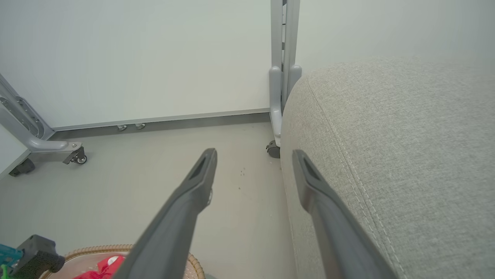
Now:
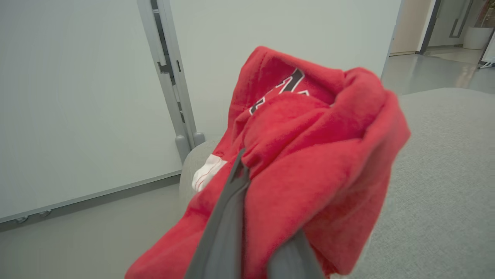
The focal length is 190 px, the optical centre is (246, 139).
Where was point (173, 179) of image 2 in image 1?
[254, 118]
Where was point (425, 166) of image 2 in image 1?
out of view
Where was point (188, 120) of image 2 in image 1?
[288, 47]
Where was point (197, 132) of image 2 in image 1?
[295, 65]
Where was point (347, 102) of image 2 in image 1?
out of view
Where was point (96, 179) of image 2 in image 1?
[186, 102]
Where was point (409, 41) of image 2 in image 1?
out of view
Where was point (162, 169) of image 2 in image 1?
[247, 103]
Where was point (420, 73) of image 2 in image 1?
out of view
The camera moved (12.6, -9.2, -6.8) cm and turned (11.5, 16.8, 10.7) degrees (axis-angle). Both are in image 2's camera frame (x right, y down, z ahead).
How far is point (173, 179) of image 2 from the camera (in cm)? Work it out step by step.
Same point in image 1: (254, 118)
Lens distortion: small
Without the rotation = (254, 118) rotated by (-11.5, -16.8, -10.7) degrees = (197, 160)
Disparity in x = 197 − 173 = 24 px
Pixels from centre = 197 − 246 = -49 px
Depth = (focal length × move right − pixels from centre × move ahead) ÷ disparity = (190 × 12.6 − (-49) × (-6.8)) ÷ 24 = (2394 − 333.2) ÷ 24 = 2060.8 ÷ 24 = 85.9 cm
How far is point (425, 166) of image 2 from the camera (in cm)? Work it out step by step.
Same point in image 1: out of view, so can't triangulate
Depth ≈ 31.8 cm
